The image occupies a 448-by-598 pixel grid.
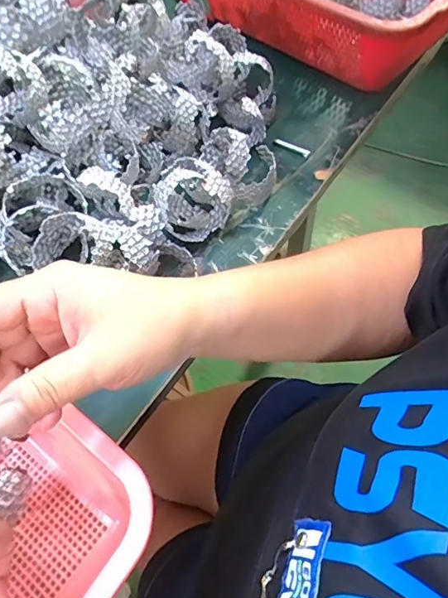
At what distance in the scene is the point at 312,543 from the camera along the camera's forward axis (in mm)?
222

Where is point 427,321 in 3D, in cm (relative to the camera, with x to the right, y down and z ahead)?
(12.7, 1.4, 28.6)

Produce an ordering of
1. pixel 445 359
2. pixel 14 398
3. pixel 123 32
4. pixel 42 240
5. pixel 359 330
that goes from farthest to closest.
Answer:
pixel 123 32, pixel 42 240, pixel 359 330, pixel 445 359, pixel 14 398

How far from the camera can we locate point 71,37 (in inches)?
17.05

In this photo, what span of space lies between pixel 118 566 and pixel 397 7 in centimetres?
61.6

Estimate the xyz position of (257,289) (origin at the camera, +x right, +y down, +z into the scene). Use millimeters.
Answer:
(20, -6, 270)

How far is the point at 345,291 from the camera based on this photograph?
0.300 metres

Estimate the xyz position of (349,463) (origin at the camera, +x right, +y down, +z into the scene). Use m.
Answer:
(0.062, 0.080, 0.231)

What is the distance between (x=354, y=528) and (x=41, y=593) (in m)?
0.210

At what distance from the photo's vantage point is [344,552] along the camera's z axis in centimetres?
20.7

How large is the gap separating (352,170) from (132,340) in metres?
1.330

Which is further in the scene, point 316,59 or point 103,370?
point 316,59

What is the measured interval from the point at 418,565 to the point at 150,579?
1.456 feet

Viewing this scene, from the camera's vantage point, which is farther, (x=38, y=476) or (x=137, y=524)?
(x=38, y=476)

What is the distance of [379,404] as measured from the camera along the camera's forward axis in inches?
9.42

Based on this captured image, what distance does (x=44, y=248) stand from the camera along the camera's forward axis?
0.377m

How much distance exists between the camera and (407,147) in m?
1.447

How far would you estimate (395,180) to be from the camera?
4.578ft

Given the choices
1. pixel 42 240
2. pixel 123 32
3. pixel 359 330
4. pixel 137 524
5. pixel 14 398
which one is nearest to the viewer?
pixel 14 398

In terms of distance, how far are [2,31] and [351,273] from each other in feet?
1.130

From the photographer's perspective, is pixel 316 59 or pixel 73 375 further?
pixel 316 59

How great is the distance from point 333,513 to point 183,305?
12.1 cm

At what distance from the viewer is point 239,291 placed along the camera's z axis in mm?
262
